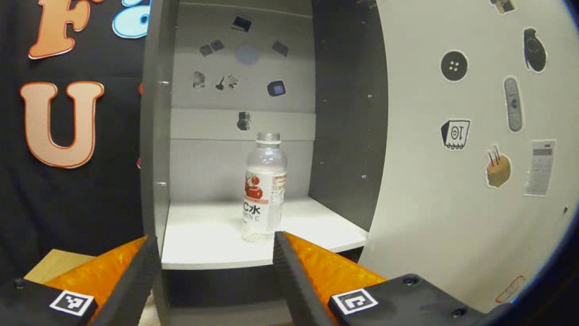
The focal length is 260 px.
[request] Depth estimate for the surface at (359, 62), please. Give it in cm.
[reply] 45.6
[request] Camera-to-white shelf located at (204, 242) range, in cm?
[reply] 36.8
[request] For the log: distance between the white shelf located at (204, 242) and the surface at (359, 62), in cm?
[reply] 46.2
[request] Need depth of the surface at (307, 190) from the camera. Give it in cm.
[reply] 66.9
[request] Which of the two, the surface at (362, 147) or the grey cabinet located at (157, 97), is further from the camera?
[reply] surface at (362, 147)
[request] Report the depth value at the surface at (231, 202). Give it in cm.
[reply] 57.5
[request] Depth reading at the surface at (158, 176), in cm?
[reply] 29.2
